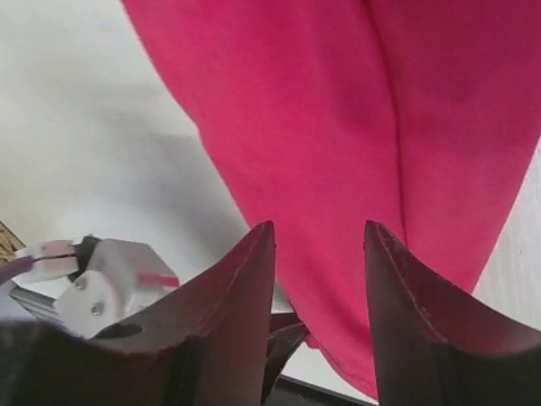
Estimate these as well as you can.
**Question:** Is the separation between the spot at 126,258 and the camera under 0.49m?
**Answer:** yes

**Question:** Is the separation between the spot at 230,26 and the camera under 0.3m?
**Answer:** yes

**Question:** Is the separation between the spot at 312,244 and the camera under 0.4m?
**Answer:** yes

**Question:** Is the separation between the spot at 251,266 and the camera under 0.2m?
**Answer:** yes

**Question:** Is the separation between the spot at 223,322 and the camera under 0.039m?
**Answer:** no

